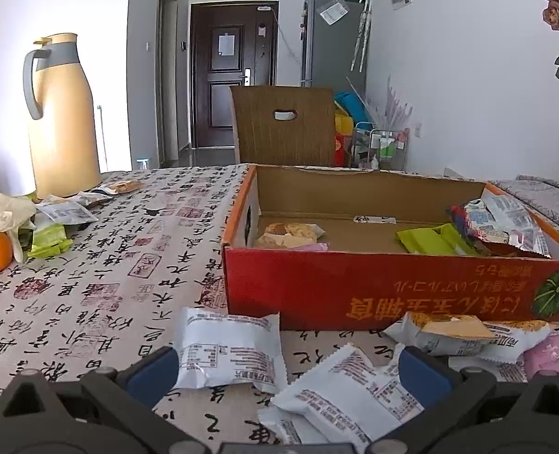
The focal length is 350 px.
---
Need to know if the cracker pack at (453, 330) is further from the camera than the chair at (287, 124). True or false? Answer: false
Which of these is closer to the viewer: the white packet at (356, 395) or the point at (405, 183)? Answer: white packet at (356, 395)
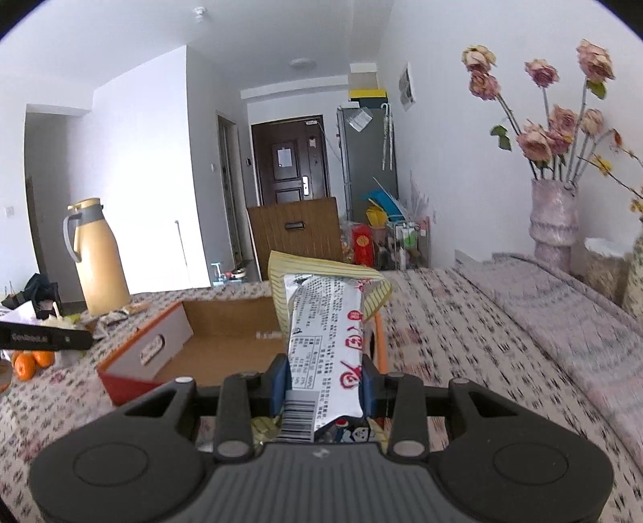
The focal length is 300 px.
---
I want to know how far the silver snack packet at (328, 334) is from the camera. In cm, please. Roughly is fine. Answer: 13
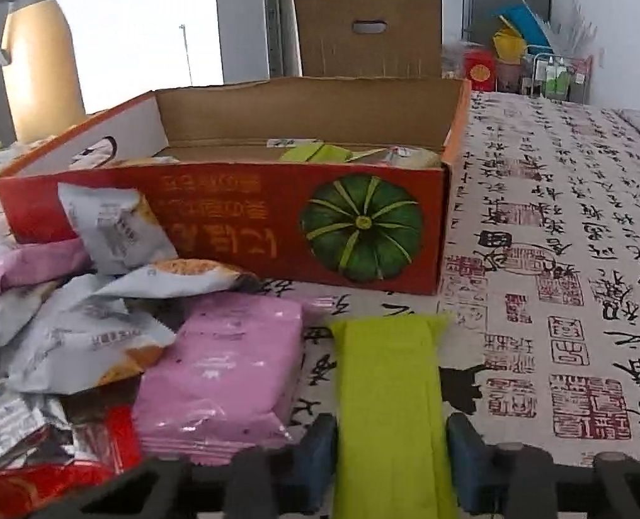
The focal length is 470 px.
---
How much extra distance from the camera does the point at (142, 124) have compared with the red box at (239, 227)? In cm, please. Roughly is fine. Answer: 21
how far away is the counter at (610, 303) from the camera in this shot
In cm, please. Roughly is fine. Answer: 21
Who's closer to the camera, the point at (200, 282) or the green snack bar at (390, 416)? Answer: green snack bar at (390, 416)
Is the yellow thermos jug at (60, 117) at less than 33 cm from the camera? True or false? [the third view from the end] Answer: false
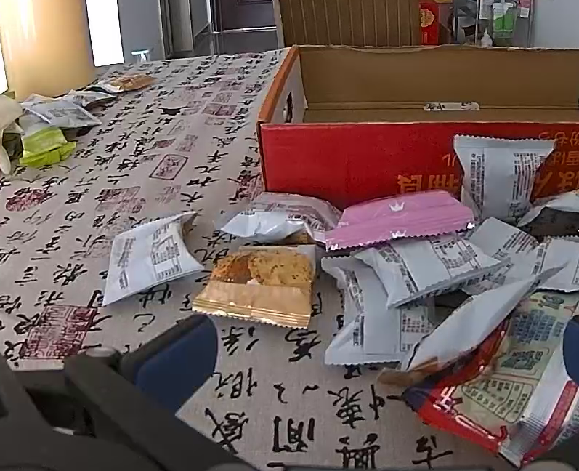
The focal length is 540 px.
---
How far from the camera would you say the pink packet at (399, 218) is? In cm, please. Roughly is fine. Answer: 28
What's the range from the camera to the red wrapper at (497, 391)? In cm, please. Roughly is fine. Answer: 19
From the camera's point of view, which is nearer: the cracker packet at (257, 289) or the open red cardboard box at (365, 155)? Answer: cracker packet
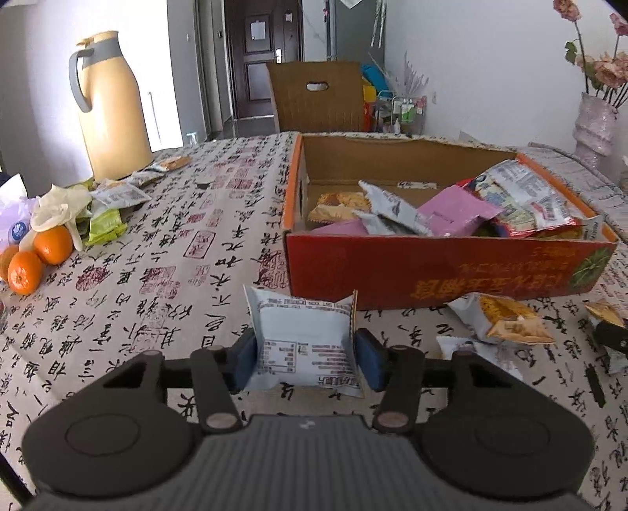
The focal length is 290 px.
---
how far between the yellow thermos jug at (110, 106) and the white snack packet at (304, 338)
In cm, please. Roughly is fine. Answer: 54
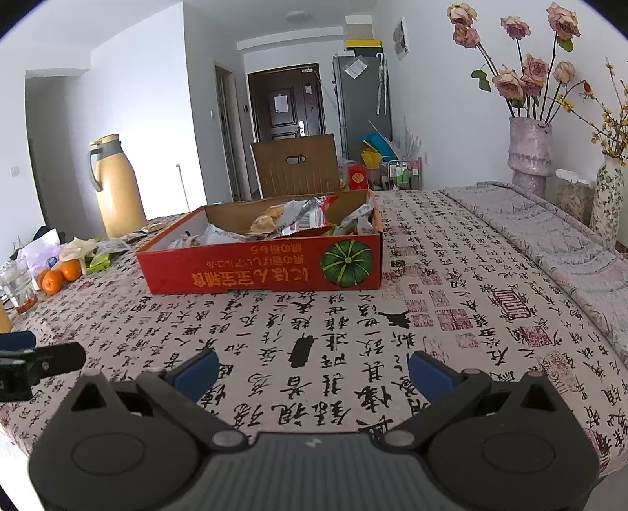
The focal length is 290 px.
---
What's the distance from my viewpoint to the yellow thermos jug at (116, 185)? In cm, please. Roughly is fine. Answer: 65
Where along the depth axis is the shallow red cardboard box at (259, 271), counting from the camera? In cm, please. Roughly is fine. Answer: 34
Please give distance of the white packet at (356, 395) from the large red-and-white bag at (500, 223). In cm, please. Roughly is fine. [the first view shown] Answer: 23
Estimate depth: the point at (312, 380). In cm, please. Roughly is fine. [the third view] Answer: 19
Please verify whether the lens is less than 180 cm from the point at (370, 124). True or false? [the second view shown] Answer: false
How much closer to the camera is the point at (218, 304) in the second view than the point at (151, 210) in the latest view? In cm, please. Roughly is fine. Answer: 234
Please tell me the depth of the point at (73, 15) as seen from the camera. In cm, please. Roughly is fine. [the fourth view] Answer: 67
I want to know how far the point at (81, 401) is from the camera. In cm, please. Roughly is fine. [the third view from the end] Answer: 9
